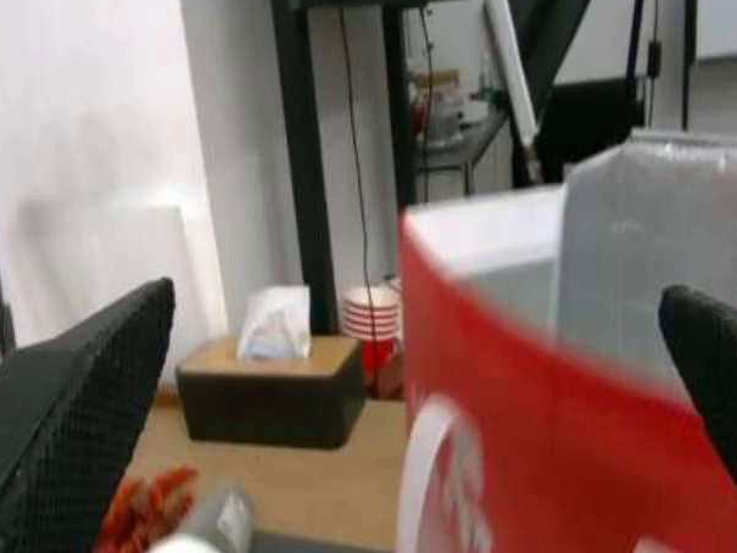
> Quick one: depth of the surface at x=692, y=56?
209.6 cm
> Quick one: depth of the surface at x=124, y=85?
81.3 cm
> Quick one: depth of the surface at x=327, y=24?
108.0 cm
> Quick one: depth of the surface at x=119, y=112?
82.6 cm
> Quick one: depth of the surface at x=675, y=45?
230.8 cm
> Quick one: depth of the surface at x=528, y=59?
110.9 cm
